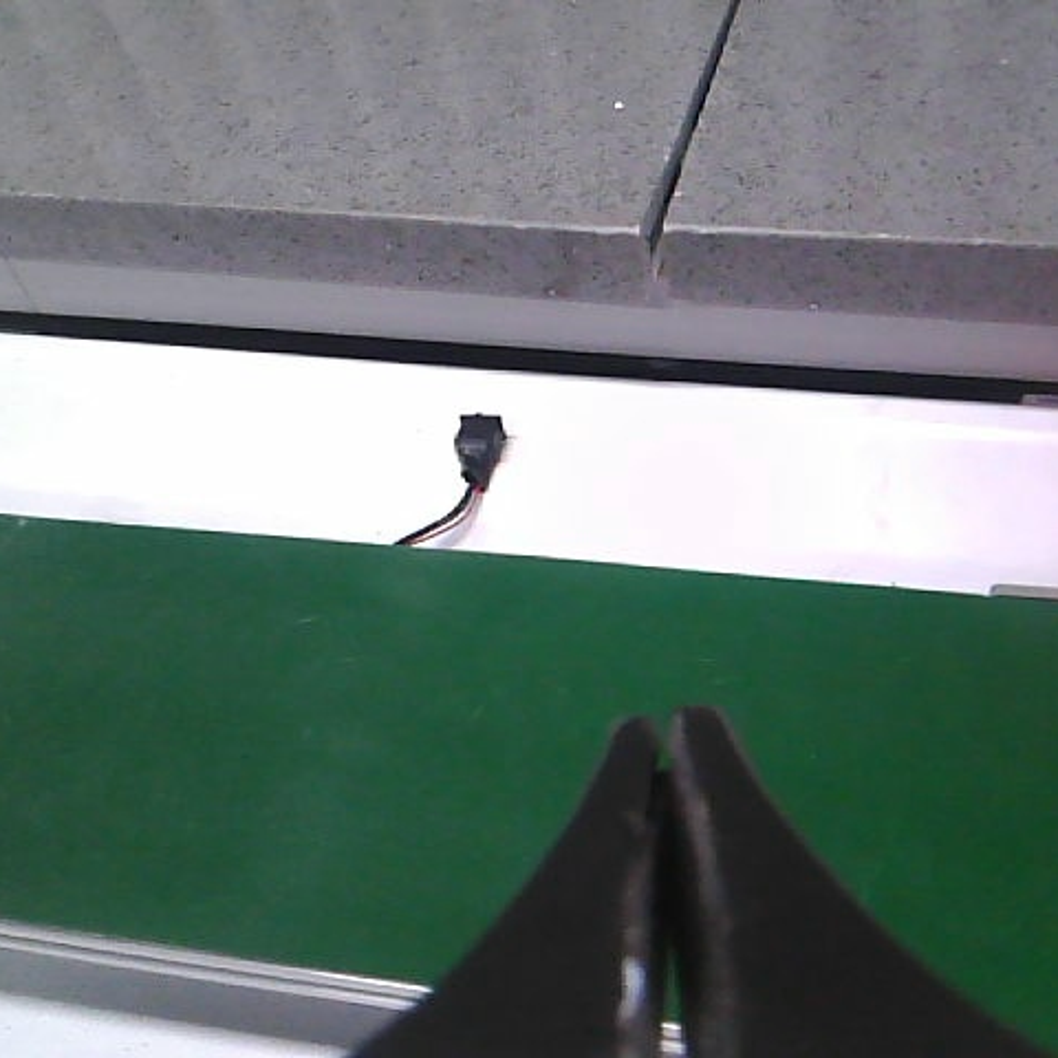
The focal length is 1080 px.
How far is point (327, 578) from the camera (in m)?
0.384
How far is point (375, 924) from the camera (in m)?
0.301
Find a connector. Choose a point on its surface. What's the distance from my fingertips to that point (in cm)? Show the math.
Where the fingertips would meet: at (684, 801), depth ≈ 11.7 cm
Connector: at (479, 441), depth ≈ 50.5 cm
Ahead = object depth - fingertip depth = 50.5 - 11.7 = 38.8 cm
Right of the fingertips ≈ -8.6 cm
Down from the fingertips ≈ -6.1 cm
Straight-line distance = sqrt(ahead^2 + right^2 + down^2) = sqrt(38.8^2 + (-8.6)^2 + (-6.1)^2) = 40.2 cm
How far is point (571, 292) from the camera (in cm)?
50.6
